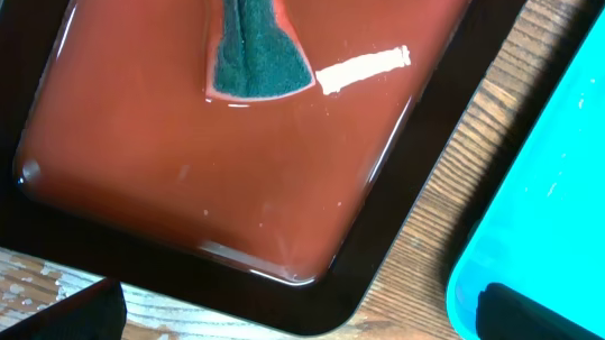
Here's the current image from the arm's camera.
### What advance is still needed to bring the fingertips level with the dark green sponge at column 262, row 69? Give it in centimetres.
About 9.1 cm.

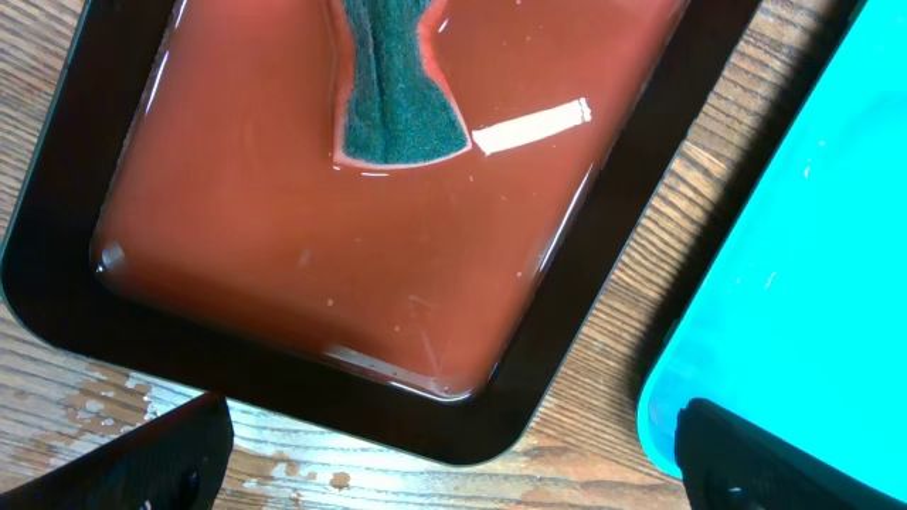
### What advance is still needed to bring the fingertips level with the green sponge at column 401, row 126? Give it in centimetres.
About 9.1 cm.

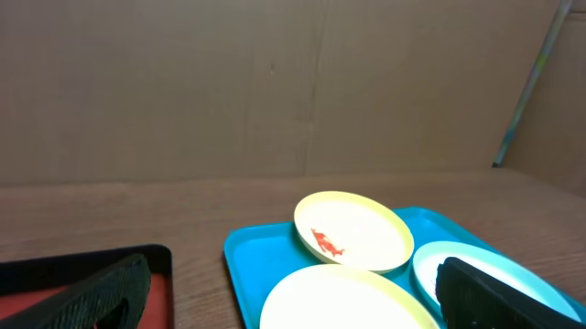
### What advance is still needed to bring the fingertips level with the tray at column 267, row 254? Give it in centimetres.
About 25.0 cm.

